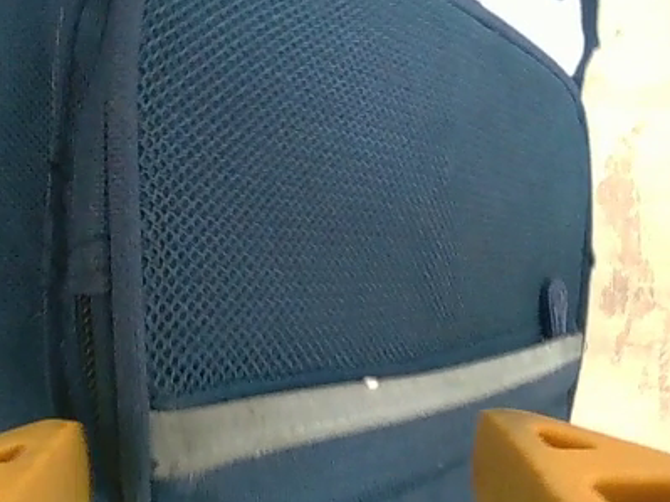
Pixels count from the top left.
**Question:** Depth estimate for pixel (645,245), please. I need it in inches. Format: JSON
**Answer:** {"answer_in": 23.4}

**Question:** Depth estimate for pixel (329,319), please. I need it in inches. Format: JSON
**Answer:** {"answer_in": 6.3}

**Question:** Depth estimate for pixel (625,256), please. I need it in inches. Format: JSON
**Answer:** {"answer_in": 22.1}

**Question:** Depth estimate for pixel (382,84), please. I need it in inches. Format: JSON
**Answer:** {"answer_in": 6.8}

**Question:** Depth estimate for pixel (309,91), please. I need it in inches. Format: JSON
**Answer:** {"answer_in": 5.9}

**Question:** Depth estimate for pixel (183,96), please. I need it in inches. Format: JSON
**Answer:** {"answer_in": 4.8}

